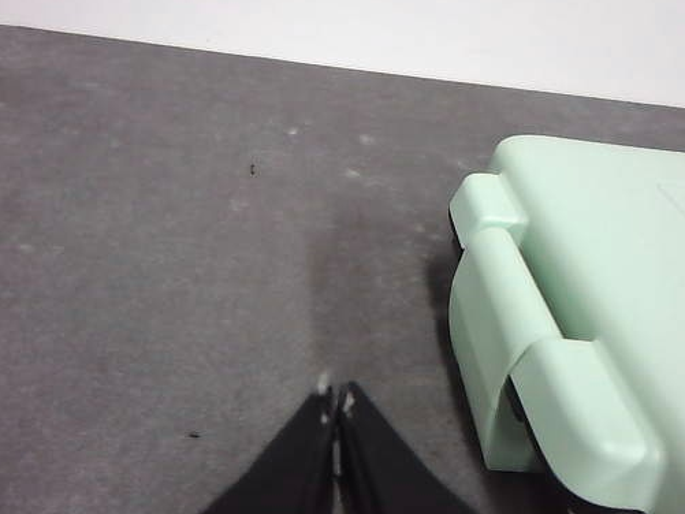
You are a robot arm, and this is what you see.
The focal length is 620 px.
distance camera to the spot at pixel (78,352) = 28 centimeters
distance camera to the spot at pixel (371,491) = 8 centimeters
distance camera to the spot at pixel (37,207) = 37 centimeters
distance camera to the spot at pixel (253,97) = 57 centimeters
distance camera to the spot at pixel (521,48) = 69 centimeters
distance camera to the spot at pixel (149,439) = 25 centimeters
